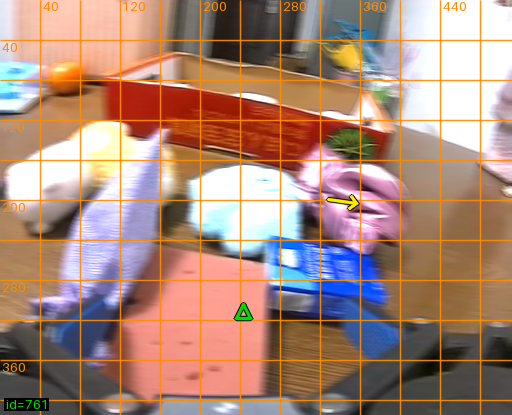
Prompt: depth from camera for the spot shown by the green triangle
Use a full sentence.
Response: The z-distance from the camera to the spot shown by the green triangle is 6.9 inches.

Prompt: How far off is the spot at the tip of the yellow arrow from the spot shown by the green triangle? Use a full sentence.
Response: In the real scene, the spot shown by the green triangle and the spot at the tip of the yellow arrow are separated by 5.1 inches, point to point.

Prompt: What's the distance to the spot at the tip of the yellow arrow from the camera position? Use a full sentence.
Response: The spot at the tip of the yellow arrow has a depth from the camera of 10.2 inches.

